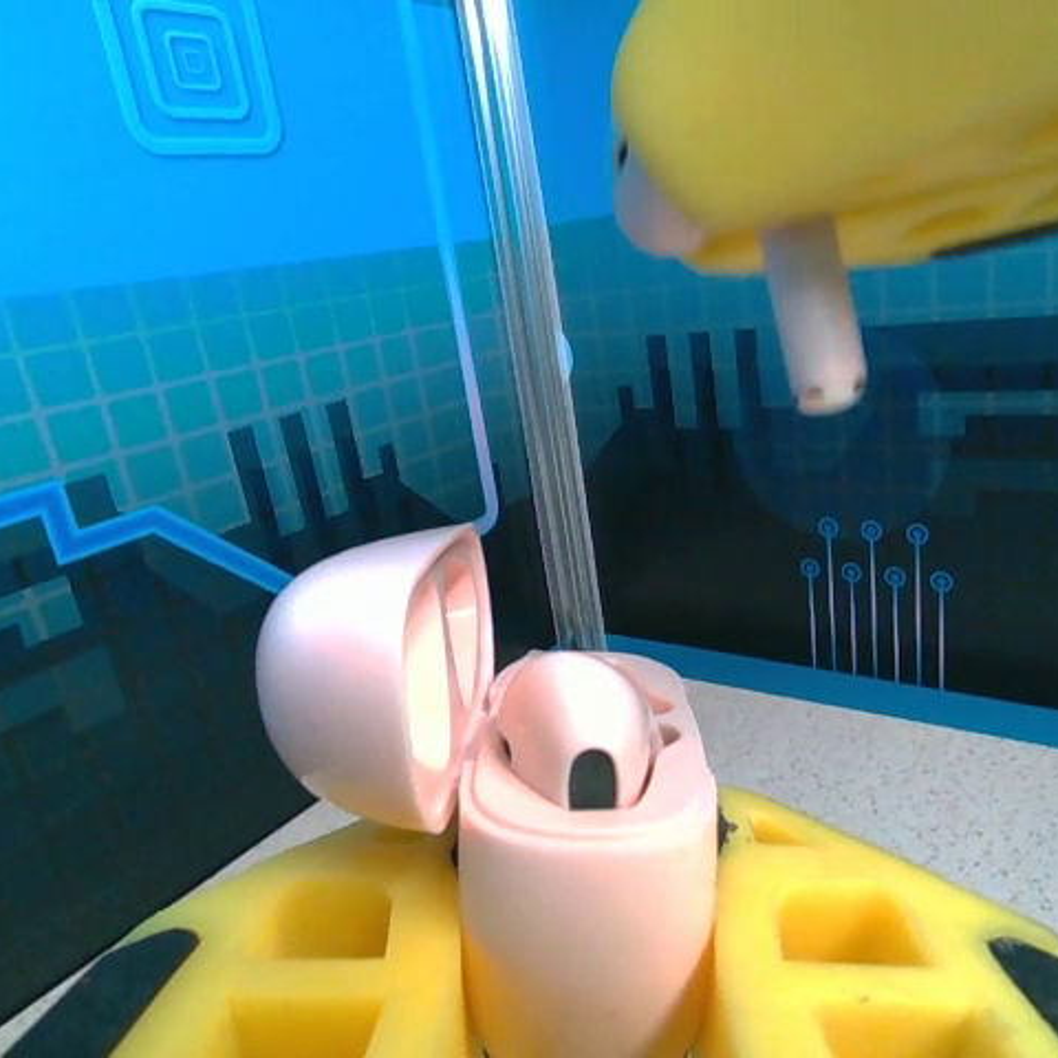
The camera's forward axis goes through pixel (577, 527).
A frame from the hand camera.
where is the lid relative to the camera? answer as x, y, z in cm, using x forward, y right, z up. (6.0, -1.4, -0.9)
What is the position of the earbud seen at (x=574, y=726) expressed in the camera frame? Axes: x forward, y right, z up. Answer in cm. (6.1, 0.0, -1.4)
